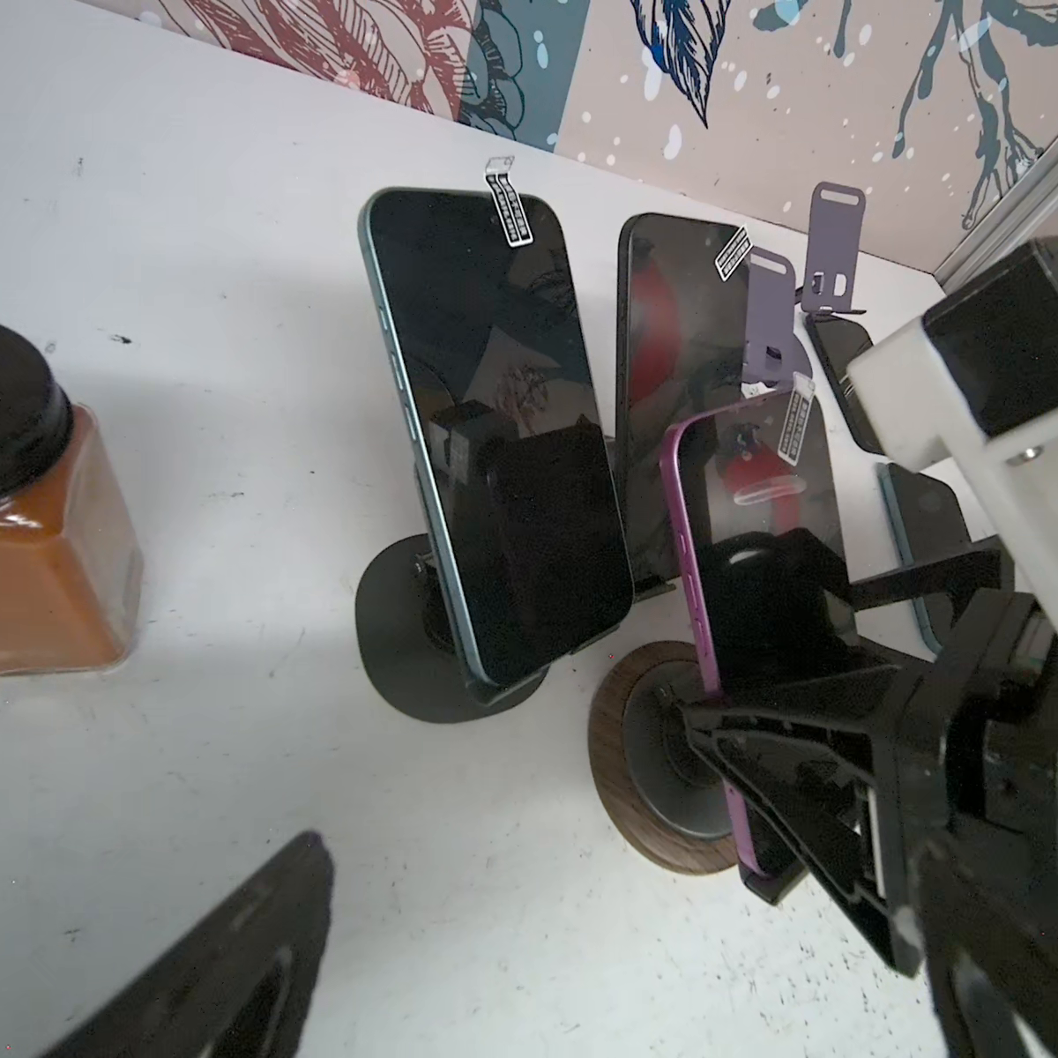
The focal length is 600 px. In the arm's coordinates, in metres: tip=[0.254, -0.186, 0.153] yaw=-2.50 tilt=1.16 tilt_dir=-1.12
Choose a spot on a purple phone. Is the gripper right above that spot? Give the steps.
Purple phone: pixel (769, 512)
Where the gripper would land: (432, 937)
Gap right in the picture ≈ 0.067 m
Gap up in the picture ≈ 0.103 m
Picture right, in the arm's axes = (cos(yaw), sin(yaw)) = (cos(-2.50), sin(-2.50)) = (-0.801, -0.598)
Picture up, in the arm's axes = (-sin(yaw), cos(yaw)) = (0.598, -0.801)
Move = gap right × picture right + gap up × picture up = 0.067 × (-0.801, -0.598) + 0.103 × (0.598, -0.801) = (0.008, -0.123) m
Target = tip + move = (0.254, -0.186) + (0.008, -0.123) = (0.262, -0.309) m
Distance to move = √(0.008² + (-0.123)²) = 0.123 m
Lined up (within 0.02 m)? 0.123 ≥ 0.02, so no
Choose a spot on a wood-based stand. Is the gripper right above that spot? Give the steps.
Wood-based stand: pixel (622, 787)
Where the gripper would land: (432, 937)
Gap right in the picture ≈ 0.067 m
Gap up in the picture ≈ 0.049 m
Picture right, in the arm's axes = (cos(yaw), sin(yaw)) = (cos(-2.50), sin(-2.50)) = (-0.801, -0.598)
Picture up, in the arm's axes = (-sin(yaw), cos(yaw)) = (0.598, -0.801)
Move = gap right × picture right + gap up × picture up = 0.067 × (-0.801, -0.598) + 0.049 × (0.598, -0.801) = (-0.024, -0.079) m
Target = tip + move = (0.254, -0.186) + (-0.024, -0.079) = (0.230, -0.265) m
Distance to move = √((-0.024)² + (-0.079)²) = 0.083 m
Lined up (within 0.02 m)? 0.083 ≥ 0.02, so no
